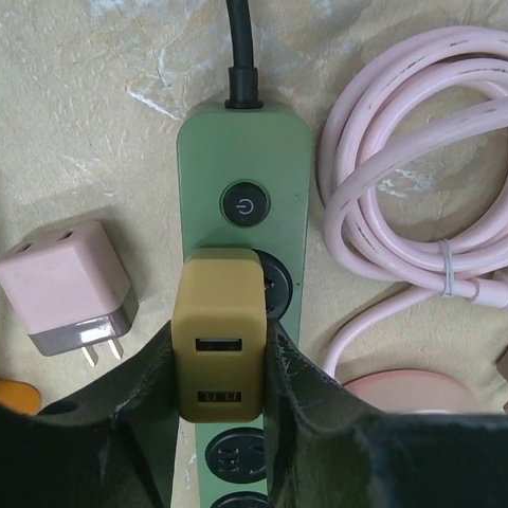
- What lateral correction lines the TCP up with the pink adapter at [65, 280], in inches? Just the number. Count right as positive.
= -2.4
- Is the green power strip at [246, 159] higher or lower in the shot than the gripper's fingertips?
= higher
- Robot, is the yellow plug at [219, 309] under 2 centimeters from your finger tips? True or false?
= false
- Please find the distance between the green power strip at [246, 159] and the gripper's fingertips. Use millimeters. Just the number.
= 59
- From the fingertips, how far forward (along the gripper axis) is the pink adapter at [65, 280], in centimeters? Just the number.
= 1.7
